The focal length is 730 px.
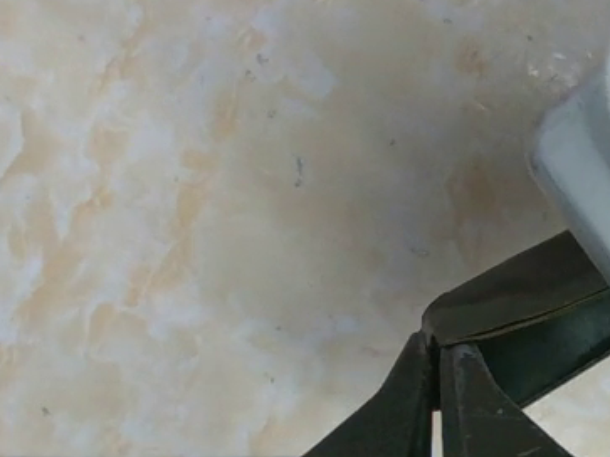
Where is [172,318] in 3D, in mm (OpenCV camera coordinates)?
(-45, 32, 265)

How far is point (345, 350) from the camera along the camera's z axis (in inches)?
10.20

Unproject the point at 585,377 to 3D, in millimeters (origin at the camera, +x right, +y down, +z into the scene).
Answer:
(102, 54, 251)

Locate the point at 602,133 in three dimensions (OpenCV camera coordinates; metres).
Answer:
(0.035, -0.011, 0.082)

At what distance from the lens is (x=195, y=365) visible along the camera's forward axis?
0.26 m

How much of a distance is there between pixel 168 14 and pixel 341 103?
0.220 feet

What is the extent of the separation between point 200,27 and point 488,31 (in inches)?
3.99

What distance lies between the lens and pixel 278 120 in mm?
263

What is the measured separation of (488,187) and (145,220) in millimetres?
121

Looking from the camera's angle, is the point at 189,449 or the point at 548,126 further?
the point at 189,449

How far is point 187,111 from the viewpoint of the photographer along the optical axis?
10.47 inches

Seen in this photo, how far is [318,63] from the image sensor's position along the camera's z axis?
0.26m

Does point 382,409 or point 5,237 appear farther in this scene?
point 5,237

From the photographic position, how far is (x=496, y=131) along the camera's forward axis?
255 mm

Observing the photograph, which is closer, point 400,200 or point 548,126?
point 548,126

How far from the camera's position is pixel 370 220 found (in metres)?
0.26

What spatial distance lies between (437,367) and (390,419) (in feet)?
0.10

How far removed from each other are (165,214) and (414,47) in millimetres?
105

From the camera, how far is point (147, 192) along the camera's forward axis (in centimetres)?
26.7

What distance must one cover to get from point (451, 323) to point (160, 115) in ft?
0.51

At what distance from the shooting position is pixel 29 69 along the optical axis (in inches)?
10.67
